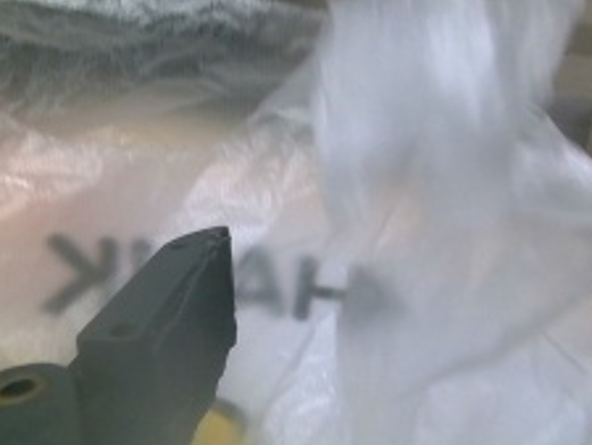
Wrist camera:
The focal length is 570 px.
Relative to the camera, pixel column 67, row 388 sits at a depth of 6.5 centimeters.
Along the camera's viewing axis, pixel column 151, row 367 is 7.0 centimeters out.
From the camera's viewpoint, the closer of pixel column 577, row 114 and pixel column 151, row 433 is pixel column 151, row 433.
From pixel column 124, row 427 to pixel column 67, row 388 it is 1.0 centimeters.
